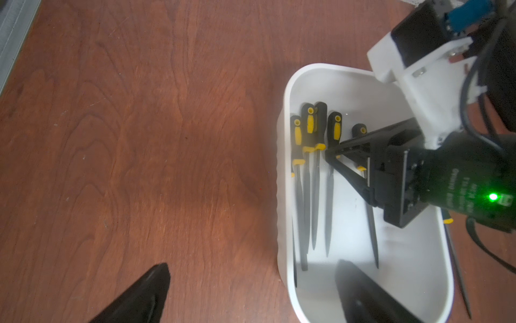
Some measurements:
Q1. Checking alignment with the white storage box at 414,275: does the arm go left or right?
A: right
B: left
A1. A

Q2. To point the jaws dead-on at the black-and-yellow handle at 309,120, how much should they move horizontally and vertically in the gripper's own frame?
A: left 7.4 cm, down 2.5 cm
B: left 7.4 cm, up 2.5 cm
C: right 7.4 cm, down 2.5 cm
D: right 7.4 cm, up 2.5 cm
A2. D

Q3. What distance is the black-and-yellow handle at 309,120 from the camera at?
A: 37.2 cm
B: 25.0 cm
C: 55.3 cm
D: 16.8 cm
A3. B

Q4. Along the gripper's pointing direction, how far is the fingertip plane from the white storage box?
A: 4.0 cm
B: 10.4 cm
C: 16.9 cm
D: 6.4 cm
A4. D

